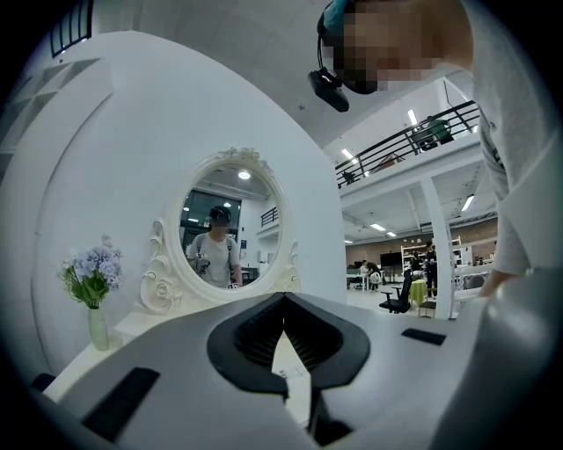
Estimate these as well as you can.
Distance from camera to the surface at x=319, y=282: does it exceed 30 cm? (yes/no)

yes

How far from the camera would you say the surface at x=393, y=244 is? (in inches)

approx. 219.8 in

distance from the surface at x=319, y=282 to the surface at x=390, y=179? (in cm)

approx. 350.6 cm

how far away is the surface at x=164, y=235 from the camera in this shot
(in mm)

approx. 362 mm

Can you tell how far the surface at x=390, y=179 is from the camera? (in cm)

approx. 269.0 cm

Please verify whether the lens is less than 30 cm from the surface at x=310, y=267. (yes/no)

no

